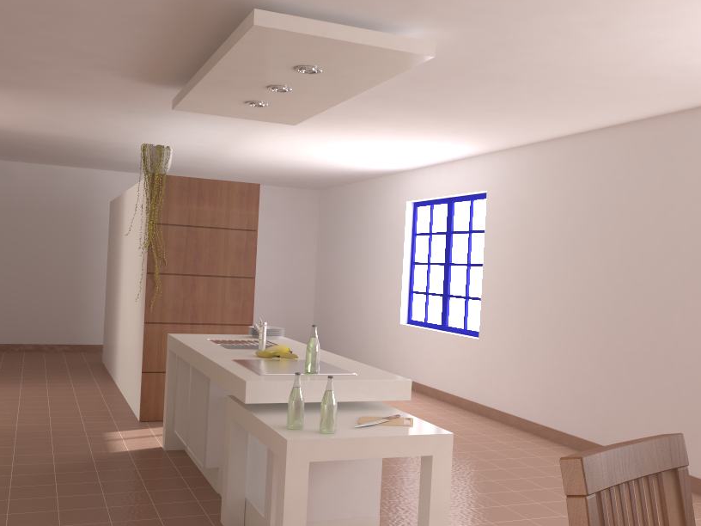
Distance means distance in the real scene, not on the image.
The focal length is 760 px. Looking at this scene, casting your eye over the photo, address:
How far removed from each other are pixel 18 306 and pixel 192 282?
16.2 ft

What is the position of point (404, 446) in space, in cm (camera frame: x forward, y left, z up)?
(312, -22, -76)

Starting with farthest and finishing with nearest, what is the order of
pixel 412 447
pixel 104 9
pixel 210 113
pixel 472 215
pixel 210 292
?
pixel 472 215
pixel 210 292
pixel 210 113
pixel 104 9
pixel 412 447

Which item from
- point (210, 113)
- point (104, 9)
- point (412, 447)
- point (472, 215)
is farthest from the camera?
point (472, 215)

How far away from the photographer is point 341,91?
451cm

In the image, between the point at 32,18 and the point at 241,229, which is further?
the point at 241,229

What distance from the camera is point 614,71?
4.28m

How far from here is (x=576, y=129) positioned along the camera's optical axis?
234 inches

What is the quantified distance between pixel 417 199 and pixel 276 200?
3.33 m

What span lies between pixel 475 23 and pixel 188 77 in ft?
6.99

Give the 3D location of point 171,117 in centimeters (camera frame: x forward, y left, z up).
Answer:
(636, 149, 121)

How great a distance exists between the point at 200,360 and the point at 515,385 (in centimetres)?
342

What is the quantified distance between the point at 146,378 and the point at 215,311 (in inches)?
30.3

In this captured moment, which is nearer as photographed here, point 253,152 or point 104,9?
point 104,9

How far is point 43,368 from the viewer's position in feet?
28.6

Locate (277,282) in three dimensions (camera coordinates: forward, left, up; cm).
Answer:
(1146, 109, -29)

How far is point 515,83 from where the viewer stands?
15.3ft

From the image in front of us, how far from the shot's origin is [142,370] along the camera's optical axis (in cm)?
612

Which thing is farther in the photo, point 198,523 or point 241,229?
point 241,229

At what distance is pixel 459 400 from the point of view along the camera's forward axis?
7.58 m

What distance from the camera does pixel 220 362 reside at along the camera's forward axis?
3949 mm

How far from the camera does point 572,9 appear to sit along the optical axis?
11.0 ft

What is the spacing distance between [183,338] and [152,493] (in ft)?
3.76
